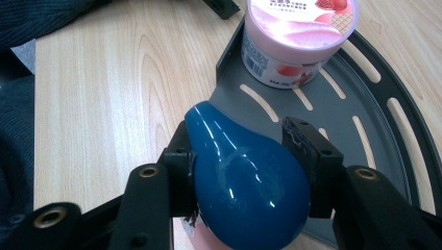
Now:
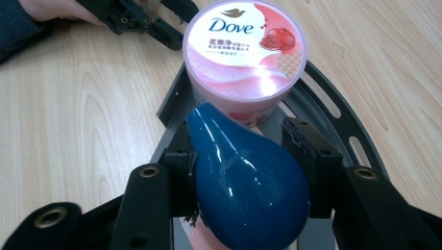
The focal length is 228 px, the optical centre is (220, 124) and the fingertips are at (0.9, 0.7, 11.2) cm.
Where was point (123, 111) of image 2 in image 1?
[177, 70]
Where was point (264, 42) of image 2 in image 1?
[319, 2]
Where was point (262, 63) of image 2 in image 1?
[317, 19]
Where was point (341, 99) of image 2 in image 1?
[383, 62]
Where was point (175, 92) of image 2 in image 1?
[229, 51]
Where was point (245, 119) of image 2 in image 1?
[294, 75]
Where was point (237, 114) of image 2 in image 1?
[288, 67]
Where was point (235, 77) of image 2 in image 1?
[293, 30]
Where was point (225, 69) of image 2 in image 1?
[285, 23]
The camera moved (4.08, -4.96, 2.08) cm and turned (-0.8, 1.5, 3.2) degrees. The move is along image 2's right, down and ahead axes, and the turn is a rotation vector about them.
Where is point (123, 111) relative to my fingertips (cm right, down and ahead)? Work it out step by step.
In image 1: (177, 70)
Lens distortion: small
Corrected for the turn = (177, 70) rotated by (0.8, -1.5, -3.2) degrees = (168, 69)
Disparity in x = 168 − 123 = 45 px
Pixels from centre = 168 − 220 = -52 px
Depth = (focal length × move right − pixels from centre × move ahead) ÷ disparity = (228 × 4.08 − (-52) × 2.08) ÷ 45 = (930.24 − (-108.16)) ÷ 45 = 1038.4 ÷ 45 = 23.1 cm
Right of the camera = (x − centre x) × depth ÷ focal length = (123 − 220) × 23.1 ÷ 228 = -9.8 cm
Down from the camera = (y − centre y) × depth ÷ focal length = (111 − 124) × 23.1 ÷ 228 = -1.3 cm
From the fingertips = (right, down, depth) − fingertips = (-9.8, -1.3, 23.1) − (0.9, 0.7, 11.2) = (-10.7, -2.0, 11.9) cm
Is that point where the fingertips would close? no
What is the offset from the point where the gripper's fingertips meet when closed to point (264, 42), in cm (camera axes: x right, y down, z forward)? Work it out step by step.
In image 1: (319, 2)
Lens distortion: small
Corrected for the turn = (319, 2) rotated by (0.8, -1.5, -3.2) degrees = (306, -6)
Disparity in y = -6 − 42 = -48 px
Pixels from centre = -6 − 124 = -130 px
Depth = (focal length × move down − pixels from centre × move ahead) ÷ disparity = (228 × (-4.96) − (-130) × 2.08) ÷ (-48) = (-1130.88 − (-270.4)) ÷ (-48) = -860.48 ÷ (-48) = 17.9 cm
Right of the camera = (x − centre x) × depth ÷ focal length = (264 − 220) × 17.9 ÷ 228 = 3.5 cm
Down from the camera = (y − centre y) × depth ÷ focal length = (42 − 124) × 17.9 ÷ 228 = -6.4 cm
From the fingertips = (right, down, depth) − fingertips = (3.5, -6.4, 17.9) − (0.9, 0.7, 11.2) = (2.6, -7.1, 6.7) cm
Is that point where the fingertips would close? no
